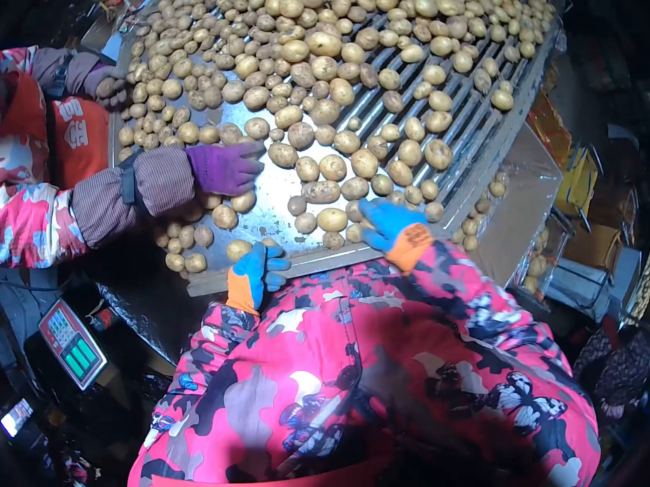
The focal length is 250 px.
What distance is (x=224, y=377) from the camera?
0.596 feet

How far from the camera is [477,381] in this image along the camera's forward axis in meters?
0.145

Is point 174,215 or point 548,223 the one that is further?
point 548,223

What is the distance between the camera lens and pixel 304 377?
0.172 metres

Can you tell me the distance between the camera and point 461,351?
0.576 feet

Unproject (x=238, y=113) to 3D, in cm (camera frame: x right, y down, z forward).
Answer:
(-18.0, -27.0, 44.7)

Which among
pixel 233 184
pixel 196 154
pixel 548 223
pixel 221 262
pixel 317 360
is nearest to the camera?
pixel 317 360

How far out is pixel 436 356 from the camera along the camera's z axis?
0.574ft

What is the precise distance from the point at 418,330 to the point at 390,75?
17.40 inches

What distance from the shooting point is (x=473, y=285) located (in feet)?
1.026

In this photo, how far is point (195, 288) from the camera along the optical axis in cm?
47.9

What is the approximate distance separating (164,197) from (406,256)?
39.0cm

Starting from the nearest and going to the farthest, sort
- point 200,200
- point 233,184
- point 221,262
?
point 233,184 → point 200,200 → point 221,262

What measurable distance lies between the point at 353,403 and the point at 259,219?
16.52 inches

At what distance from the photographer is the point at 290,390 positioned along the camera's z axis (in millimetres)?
163

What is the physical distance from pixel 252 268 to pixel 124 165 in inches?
11.73

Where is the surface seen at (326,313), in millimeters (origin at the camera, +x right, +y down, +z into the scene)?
(2, 67, 232)

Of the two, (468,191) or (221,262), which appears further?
(221,262)

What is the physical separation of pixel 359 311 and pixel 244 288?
0.241m

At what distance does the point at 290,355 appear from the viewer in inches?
7.74

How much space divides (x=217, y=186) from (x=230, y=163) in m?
0.047

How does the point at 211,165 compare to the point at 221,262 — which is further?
the point at 221,262

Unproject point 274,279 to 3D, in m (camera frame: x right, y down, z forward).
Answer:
(-0.090, 0.065, 0.442)
